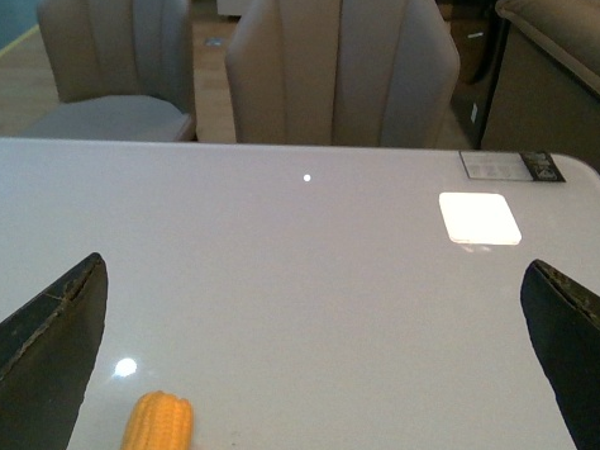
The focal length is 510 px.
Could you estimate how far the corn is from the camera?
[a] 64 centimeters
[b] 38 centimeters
b
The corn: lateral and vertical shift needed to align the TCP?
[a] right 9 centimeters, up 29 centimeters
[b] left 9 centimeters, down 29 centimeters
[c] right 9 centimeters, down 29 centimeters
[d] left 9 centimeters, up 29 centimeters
b
